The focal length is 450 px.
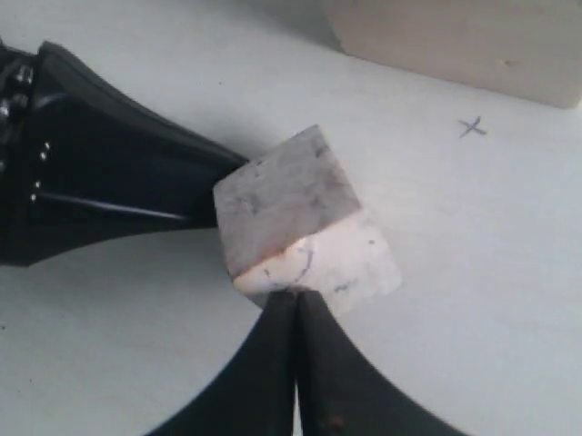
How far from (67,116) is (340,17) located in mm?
88

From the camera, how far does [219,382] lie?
7.6cm

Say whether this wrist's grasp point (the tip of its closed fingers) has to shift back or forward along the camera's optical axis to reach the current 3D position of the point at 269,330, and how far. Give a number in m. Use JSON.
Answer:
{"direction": "back", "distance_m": 0.026}

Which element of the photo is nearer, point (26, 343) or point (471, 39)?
point (471, 39)

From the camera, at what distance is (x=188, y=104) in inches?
7.67

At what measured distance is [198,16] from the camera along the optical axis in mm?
201

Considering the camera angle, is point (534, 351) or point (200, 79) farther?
point (200, 79)

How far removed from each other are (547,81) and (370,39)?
56mm

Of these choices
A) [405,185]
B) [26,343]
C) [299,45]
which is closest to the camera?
[405,185]

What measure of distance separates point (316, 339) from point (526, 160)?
0.099 meters

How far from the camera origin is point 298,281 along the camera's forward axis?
4.48 inches

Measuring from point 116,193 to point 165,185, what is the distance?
1.3cm

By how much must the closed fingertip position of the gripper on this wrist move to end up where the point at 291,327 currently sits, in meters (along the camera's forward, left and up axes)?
(-0.024, 0.001, 0.006)

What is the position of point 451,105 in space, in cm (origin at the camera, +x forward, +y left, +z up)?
(15.7, -5.6, 3.3)

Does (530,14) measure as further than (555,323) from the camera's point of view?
No

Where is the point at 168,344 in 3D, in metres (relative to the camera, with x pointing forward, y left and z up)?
(0.179, 0.048, -0.058)

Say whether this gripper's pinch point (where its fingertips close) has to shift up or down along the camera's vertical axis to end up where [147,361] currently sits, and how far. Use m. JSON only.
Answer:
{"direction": "down", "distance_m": 0.031}

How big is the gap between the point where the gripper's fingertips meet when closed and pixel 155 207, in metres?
0.053

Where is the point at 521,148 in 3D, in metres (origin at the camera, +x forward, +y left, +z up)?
(0.147, -0.075, 0.017)

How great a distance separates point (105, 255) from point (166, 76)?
3.29 inches

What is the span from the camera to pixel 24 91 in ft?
0.370

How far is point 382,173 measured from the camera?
0.161 m

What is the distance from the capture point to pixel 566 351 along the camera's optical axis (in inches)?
5.27

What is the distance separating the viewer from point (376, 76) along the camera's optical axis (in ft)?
0.551

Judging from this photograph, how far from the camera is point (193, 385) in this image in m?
0.173

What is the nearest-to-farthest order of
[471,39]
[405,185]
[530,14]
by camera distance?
[530,14], [471,39], [405,185]

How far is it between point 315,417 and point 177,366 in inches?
4.92
